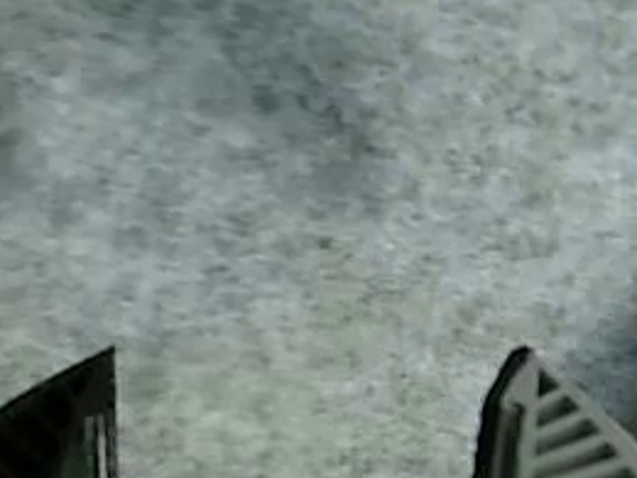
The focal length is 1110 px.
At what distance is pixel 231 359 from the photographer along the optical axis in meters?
0.172

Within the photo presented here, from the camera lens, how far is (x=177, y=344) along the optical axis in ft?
0.556

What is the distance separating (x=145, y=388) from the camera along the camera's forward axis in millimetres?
171

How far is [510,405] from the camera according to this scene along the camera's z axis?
120mm

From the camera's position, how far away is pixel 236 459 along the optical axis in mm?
178

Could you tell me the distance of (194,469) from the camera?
177mm

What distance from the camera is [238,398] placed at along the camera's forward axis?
0.573ft
